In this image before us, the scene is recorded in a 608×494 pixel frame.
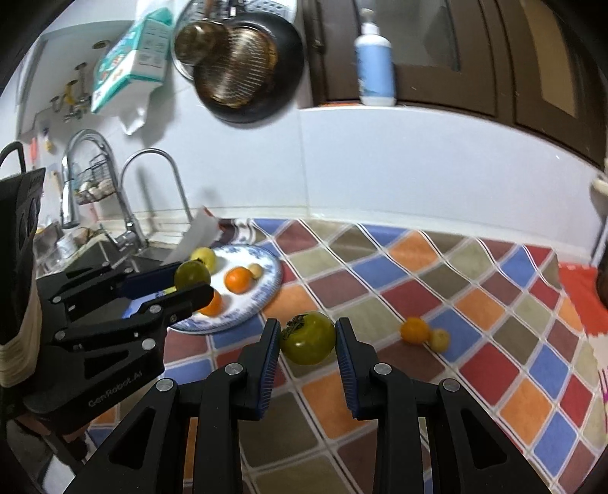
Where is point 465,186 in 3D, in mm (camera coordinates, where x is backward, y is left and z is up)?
(-315, -267, 126)

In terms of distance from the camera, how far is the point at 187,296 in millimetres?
135

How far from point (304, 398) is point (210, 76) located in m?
0.49

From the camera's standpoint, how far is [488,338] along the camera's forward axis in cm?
21.7

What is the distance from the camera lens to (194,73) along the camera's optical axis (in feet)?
0.95

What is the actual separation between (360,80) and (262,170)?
9.68 inches

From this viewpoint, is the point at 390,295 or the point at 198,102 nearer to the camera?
the point at 390,295

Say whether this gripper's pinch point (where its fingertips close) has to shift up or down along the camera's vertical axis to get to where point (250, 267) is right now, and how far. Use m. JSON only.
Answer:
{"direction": "up", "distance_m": 0.027}

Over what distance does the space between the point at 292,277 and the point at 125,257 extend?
53.4cm

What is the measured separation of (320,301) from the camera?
31.3cm

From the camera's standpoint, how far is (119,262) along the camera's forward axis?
51.4 cm

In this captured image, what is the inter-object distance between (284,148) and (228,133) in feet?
0.41

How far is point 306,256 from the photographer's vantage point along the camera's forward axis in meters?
0.40

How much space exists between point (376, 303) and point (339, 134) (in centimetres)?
26.9

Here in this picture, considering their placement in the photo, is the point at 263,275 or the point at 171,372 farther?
the point at 263,275

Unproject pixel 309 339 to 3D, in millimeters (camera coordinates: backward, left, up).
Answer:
(-104, -1, -36)

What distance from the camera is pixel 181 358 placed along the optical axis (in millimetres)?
245

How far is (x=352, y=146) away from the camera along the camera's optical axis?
0.35m

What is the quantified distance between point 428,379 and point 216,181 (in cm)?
51.5

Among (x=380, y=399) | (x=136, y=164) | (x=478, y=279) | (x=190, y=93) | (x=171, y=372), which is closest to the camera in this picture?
(x=380, y=399)

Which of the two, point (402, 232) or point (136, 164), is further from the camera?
point (136, 164)

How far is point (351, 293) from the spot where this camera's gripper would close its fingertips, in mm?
200

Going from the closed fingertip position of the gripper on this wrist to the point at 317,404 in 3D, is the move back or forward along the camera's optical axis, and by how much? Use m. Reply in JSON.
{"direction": "forward", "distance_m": 0.065}

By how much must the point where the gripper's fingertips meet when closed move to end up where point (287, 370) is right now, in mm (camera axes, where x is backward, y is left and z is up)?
(-101, 22, -80)

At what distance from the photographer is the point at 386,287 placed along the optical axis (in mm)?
321

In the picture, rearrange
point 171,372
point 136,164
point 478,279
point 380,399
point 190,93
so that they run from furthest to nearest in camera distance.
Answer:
point 136,164 → point 190,93 → point 478,279 → point 171,372 → point 380,399

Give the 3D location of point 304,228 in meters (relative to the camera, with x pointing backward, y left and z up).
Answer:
(-0.428, 0.005, 0.061)
